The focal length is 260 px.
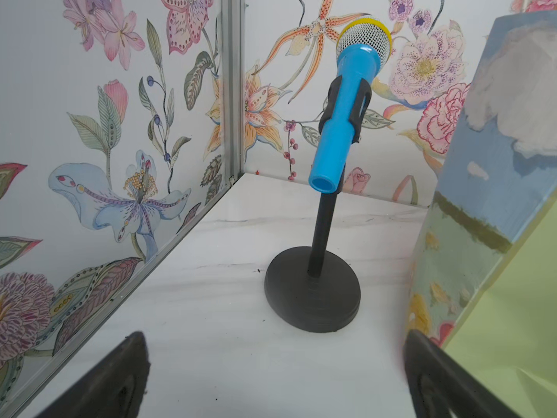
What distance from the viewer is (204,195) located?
0.535m

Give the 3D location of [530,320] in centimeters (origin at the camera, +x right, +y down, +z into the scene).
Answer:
(17.3, 7.1, 18.3)

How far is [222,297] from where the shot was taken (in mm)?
302

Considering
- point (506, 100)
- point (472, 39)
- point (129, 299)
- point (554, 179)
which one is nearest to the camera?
point (554, 179)

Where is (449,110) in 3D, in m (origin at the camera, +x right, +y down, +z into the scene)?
(0.313, -0.169, 0.473)

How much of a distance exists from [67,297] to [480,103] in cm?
42.3

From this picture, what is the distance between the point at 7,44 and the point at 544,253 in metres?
0.396

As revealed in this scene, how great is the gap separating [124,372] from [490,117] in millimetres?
243

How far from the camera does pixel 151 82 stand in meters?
0.340

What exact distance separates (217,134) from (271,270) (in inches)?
12.86

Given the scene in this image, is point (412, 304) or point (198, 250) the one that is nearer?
point (412, 304)

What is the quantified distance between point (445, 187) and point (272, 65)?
0.412 meters

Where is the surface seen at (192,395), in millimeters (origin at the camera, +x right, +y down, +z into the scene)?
(-71, 143, 220)

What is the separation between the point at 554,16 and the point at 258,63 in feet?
1.481

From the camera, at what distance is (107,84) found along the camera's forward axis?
28.0 cm

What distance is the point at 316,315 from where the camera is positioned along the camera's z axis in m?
0.278

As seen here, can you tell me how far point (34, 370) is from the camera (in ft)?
0.868

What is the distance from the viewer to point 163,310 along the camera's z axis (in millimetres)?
282

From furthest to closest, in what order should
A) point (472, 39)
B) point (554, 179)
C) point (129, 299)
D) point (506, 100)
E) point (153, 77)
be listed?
1. point (472, 39)
2. point (153, 77)
3. point (129, 299)
4. point (506, 100)
5. point (554, 179)

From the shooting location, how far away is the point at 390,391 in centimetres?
23.4

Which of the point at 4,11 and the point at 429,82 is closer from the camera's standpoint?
the point at 4,11

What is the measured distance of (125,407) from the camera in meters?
0.085

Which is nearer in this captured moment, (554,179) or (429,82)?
(554,179)
